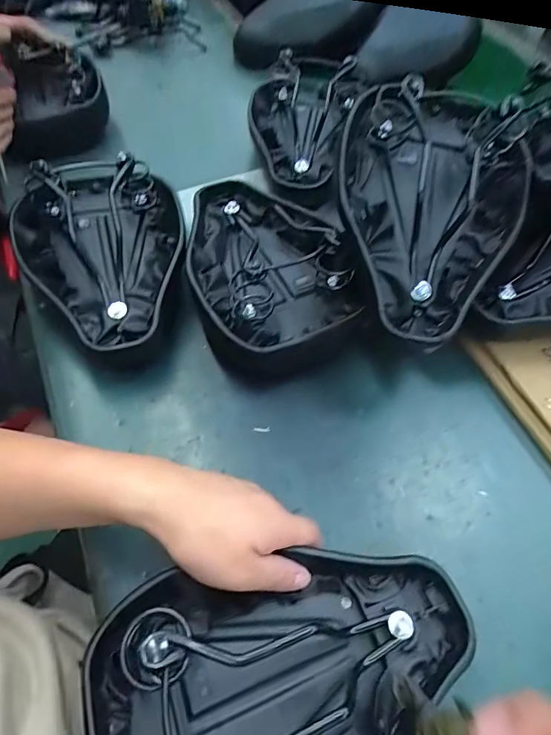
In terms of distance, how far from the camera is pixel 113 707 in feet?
0.975

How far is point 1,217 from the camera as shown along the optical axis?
0.852 metres

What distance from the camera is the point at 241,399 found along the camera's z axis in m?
0.482

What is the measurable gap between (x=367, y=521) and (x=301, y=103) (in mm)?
613

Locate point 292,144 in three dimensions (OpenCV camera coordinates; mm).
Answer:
(24, -314, 632)

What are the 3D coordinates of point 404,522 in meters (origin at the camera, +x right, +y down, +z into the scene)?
(0.120, 0.145, 0.420)

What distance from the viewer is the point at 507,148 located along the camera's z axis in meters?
0.437

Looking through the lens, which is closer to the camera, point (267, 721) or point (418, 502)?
point (267, 721)

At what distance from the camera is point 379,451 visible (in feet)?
1.494

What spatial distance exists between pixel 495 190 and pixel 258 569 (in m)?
0.417

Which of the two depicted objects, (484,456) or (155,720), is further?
(484,456)

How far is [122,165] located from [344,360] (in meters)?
0.327

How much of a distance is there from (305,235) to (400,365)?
7.26 inches

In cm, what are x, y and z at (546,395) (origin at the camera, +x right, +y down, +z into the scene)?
(28.5, 2.9, 47.2)

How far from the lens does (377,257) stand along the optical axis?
43.4 centimetres

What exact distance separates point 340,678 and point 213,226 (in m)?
0.478

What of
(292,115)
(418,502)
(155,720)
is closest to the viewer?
(155,720)

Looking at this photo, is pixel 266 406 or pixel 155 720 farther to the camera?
pixel 266 406

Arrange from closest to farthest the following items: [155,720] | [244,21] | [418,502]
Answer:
[155,720]
[418,502]
[244,21]

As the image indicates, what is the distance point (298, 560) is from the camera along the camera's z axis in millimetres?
341

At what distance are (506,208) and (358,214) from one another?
149 mm

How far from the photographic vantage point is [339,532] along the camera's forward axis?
41.0cm

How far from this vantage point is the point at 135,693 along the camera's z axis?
0.301 meters
